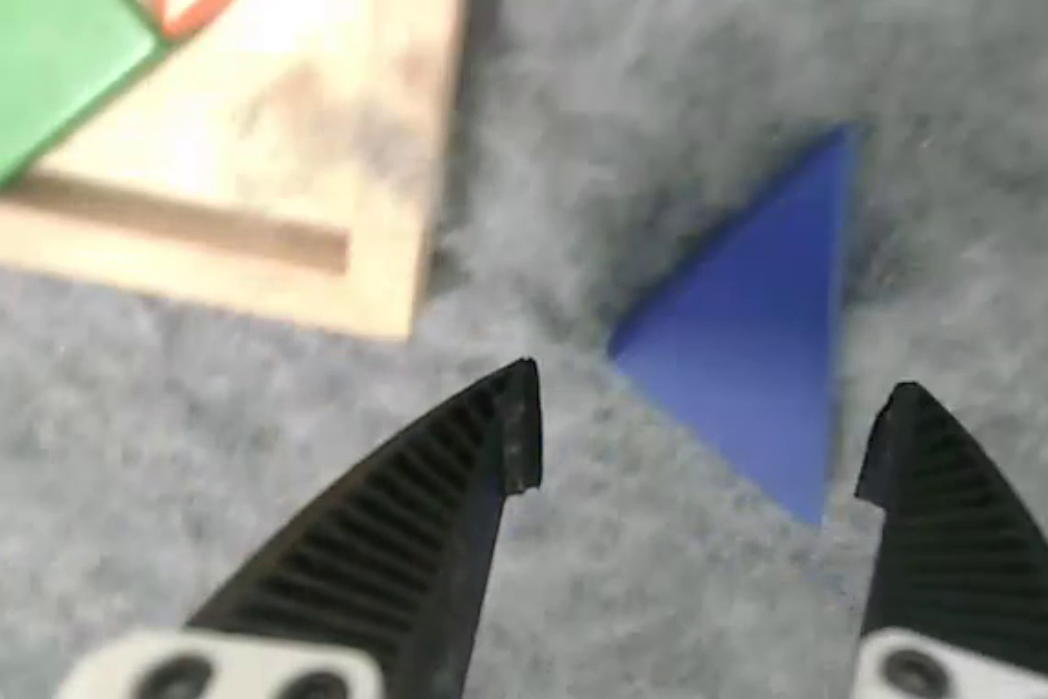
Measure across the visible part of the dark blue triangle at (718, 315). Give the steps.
Real span ~ 3.1 cm
Edges: (630, 309), (835, 325)
Apparent span = sqrt((835 - 630)**2 + (325 - 309)**2) = 206 px
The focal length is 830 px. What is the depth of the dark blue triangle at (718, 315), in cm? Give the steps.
Depth = focal length * real span / apparent span = 830 * 3.1 / 206 = 12.5 cm
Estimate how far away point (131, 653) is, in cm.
7.1
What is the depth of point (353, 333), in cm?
12.6
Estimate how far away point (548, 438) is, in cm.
14.4
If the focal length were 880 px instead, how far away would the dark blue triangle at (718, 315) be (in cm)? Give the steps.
Depth = focal length * real span / apparent span = 880 * 3.1 / 206 = 13.2 cm
